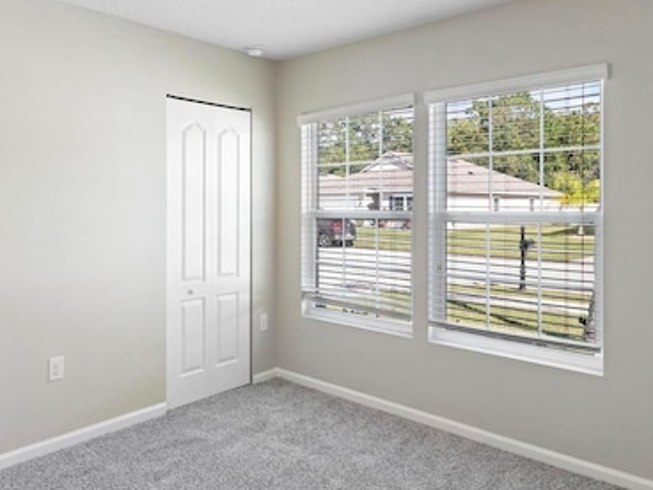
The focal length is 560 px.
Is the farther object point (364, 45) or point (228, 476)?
point (364, 45)

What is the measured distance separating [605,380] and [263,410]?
1942 millimetres

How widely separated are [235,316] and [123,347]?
967 millimetres

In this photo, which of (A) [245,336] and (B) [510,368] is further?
(A) [245,336]

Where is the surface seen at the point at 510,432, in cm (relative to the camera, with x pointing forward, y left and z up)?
(330, -98, -102)

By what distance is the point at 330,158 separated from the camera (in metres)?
4.07

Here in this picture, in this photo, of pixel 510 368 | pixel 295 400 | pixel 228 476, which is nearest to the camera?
pixel 228 476

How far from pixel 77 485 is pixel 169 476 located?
0.44m

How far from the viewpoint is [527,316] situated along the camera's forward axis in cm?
327

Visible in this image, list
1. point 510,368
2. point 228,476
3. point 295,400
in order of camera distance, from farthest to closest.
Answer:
point 295,400, point 510,368, point 228,476

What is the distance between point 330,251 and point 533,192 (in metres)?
1.47

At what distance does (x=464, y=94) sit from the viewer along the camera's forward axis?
3.34 m

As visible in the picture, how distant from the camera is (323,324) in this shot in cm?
412

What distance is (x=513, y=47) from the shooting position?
3168 millimetres

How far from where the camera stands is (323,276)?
4.18 metres

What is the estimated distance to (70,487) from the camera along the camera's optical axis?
101 inches

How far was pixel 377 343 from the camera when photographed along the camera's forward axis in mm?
3826

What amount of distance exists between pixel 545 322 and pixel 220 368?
6.92 feet

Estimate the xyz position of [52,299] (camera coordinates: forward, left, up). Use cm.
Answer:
(290, 151, -30)

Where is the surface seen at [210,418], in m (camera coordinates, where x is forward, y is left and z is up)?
(3.52, 0.75, -1.09)

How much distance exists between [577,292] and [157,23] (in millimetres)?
2820

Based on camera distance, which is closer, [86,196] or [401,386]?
[86,196]

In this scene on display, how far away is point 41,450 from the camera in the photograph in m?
2.87
